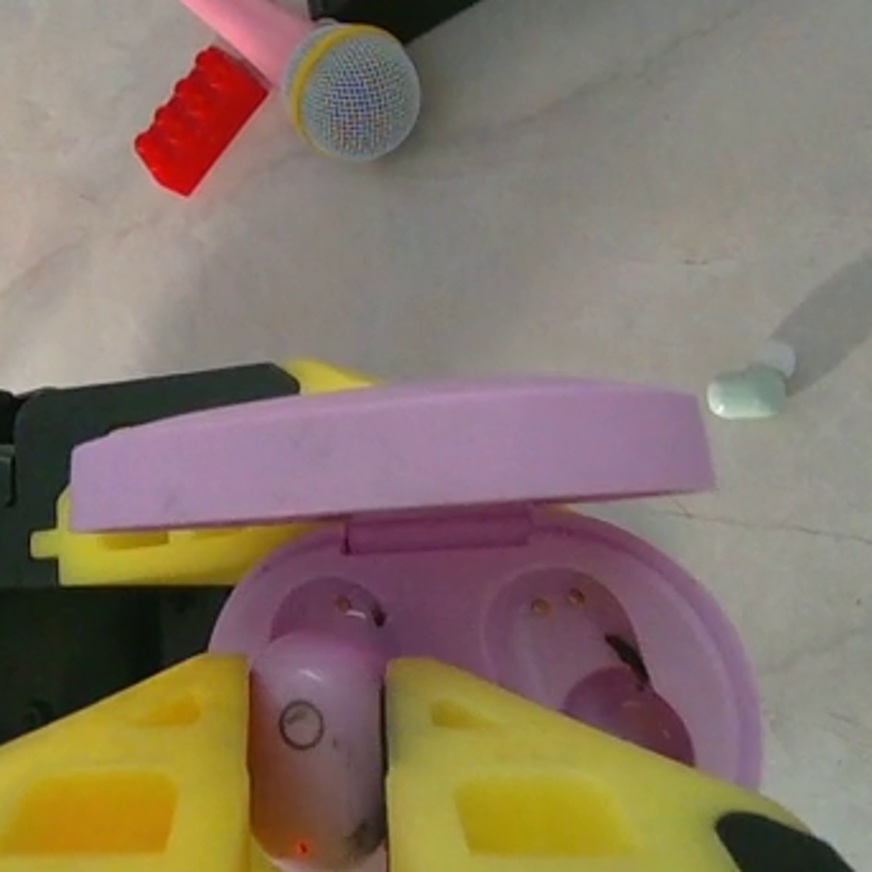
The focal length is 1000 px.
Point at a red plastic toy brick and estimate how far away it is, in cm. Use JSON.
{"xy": [214, 102], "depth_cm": 45.2}
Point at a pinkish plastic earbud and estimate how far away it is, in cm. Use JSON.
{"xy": [316, 753], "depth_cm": 8.3}
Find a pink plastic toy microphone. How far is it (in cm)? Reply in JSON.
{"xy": [349, 80], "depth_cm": 37.1}
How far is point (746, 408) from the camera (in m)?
0.29
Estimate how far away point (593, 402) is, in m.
0.08
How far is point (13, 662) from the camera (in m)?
0.14
